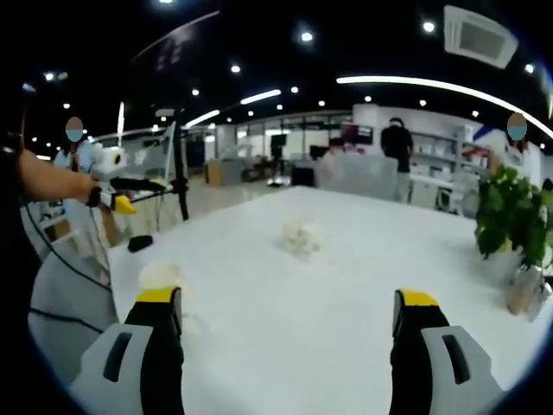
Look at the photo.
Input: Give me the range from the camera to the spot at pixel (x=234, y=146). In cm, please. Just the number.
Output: 558.7
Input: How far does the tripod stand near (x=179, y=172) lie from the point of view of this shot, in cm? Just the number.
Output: 72.9
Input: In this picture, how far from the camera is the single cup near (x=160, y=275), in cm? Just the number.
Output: 21.4
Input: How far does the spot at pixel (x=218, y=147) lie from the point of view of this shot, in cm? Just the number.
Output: 553.5
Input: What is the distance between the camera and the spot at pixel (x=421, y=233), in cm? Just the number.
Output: 54.9
